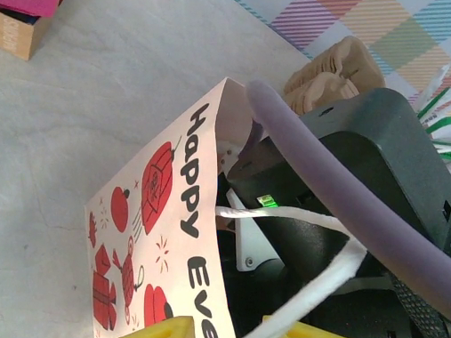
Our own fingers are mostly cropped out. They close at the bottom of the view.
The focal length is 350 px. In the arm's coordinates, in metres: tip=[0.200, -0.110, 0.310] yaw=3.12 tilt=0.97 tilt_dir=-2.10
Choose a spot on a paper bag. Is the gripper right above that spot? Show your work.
Paper bag: pixel (155, 264)
Spot straight below the gripper: (40, 331)
Offset right in the image: about 0.017 m
Offset up in the image: about 0.033 m
Image right, in the arm's axes = (cos(yaw), sin(yaw)) = (cos(3.12), sin(3.12)) = (-1.000, 0.022)
Image up, in the arm's axes = (-sin(yaw), cos(yaw)) = (-0.022, -1.000)
Move = offset right * image right + offset up * image up = 0.017 * (-1.000, 0.022) + 0.033 * (-0.022, -1.000) = (-0.018, -0.033) m
New position = tip + move = (0.200, -0.110) + (-0.018, -0.033) = (0.182, -0.143) m
Length of the move = sqrt((-0.018)^2 + (-0.033)^2) = 0.038 m
Lined up (within 0.02 m)? 0.038 >= 0.02, so no
